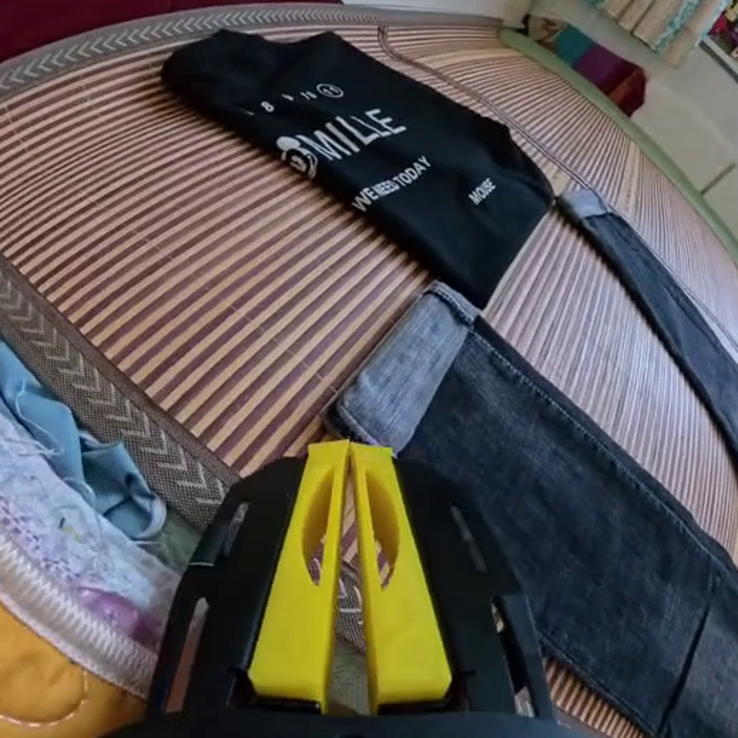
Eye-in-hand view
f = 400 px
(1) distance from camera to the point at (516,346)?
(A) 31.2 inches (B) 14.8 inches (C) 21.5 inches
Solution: (B) 14.8 inches
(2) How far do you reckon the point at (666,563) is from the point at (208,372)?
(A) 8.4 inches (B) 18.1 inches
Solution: (B) 18.1 inches
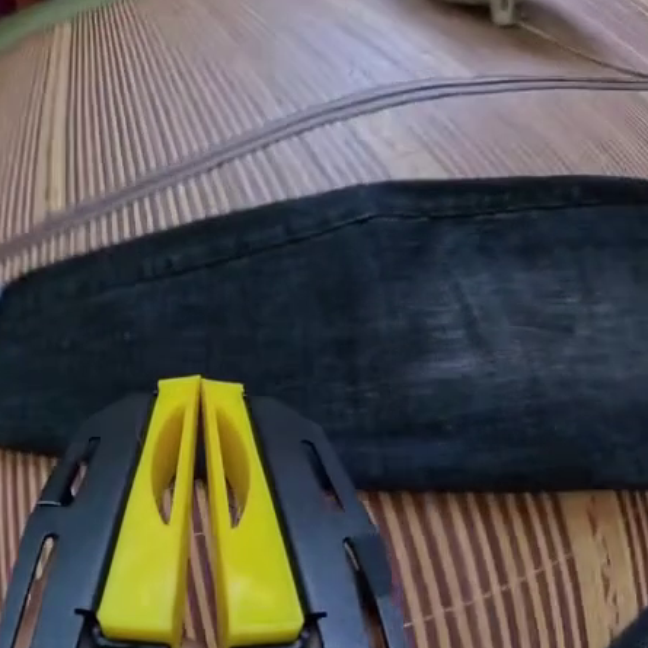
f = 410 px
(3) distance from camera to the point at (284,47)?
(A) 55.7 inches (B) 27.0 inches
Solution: (B) 27.0 inches
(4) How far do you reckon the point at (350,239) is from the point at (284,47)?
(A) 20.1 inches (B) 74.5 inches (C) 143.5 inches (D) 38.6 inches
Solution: (A) 20.1 inches
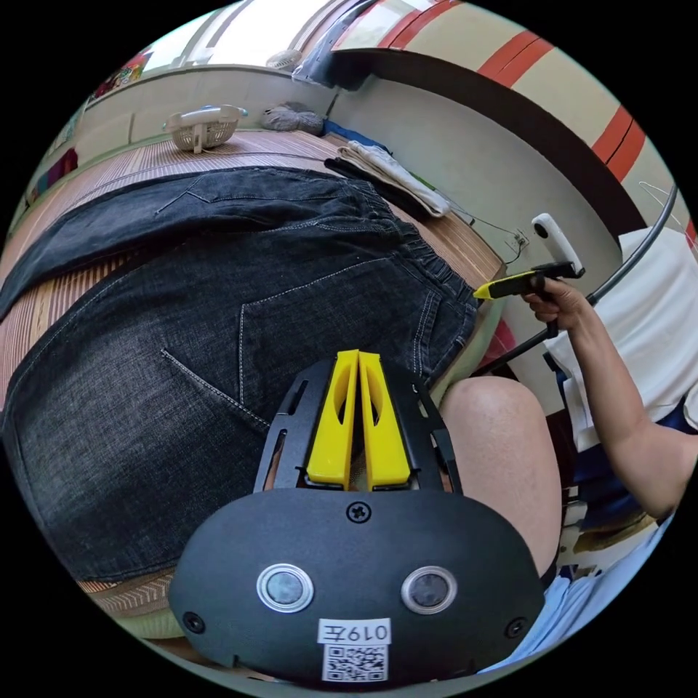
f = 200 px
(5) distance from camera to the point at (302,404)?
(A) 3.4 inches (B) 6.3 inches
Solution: (A) 3.4 inches
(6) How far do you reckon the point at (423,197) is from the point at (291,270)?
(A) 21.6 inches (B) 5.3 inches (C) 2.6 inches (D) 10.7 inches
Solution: (A) 21.6 inches
